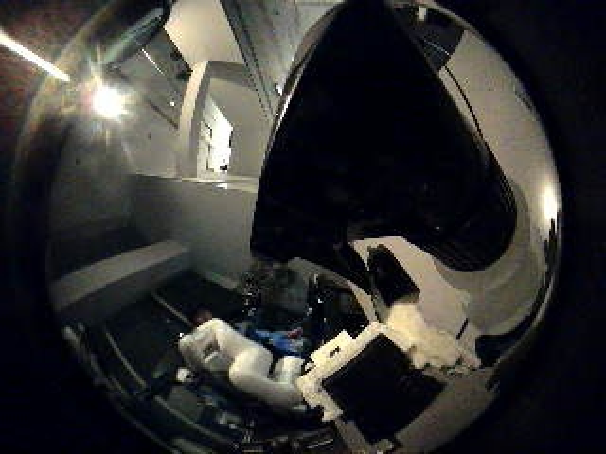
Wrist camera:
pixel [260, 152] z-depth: 3.0 m
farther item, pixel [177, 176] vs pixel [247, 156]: pixel [247, 156]
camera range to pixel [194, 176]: 2.2 m
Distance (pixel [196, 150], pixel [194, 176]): 0.5 m
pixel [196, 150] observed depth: 2.1 m
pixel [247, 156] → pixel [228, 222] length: 1.9 m
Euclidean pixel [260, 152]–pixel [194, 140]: 1.5 m
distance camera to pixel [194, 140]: 1.9 m
